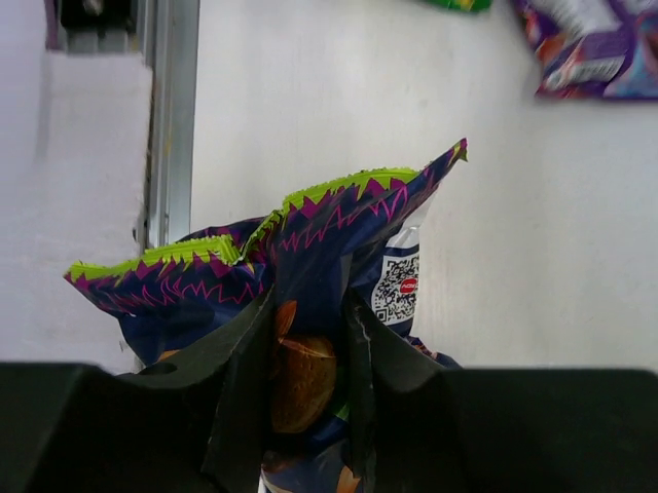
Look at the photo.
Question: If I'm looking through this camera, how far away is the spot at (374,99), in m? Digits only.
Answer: 0.350

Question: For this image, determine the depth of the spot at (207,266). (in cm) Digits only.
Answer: 15.7

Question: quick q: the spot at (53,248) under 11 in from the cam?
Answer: No.

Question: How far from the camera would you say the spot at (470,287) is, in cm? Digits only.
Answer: 32.9

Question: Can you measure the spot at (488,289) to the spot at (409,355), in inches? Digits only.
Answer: 10.6

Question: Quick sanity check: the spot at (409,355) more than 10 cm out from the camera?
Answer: No.

